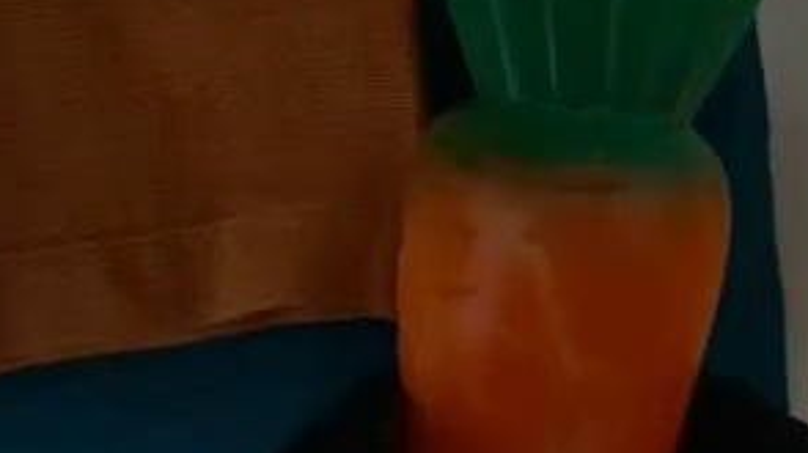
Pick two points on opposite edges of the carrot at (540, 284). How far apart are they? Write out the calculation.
True size ≈ 3.3 cm
Endpoints: (400, 267), (716, 307)
Apparent size = sqrt((716 - 400)^2 + (307 - 267)^2) = 319 px
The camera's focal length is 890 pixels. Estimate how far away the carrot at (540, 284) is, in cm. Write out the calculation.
Distance from the camera = focal length * true size / apparent size = 890 * 3.3 / 319 = 9.2 cm
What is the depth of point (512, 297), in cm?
8.6
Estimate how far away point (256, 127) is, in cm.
11.1
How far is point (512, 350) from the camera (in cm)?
8.8
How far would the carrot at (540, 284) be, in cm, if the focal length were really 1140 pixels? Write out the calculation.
Distance from the camera = focal length * true size / apparent size = 1140 * 3.3 / 319 = 11.8 cm
